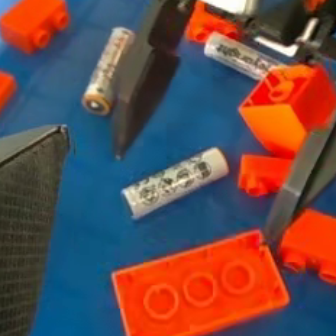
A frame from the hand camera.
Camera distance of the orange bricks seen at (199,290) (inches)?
The camera is 8.2 in from the orange bricks seen at (199,290).
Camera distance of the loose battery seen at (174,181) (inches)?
The camera is 9.4 in from the loose battery seen at (174,181).
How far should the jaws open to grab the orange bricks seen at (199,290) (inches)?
1.2 in
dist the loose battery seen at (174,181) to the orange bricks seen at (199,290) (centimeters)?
I get 4.8 cm.
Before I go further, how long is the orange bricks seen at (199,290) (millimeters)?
It's 60 mm long.
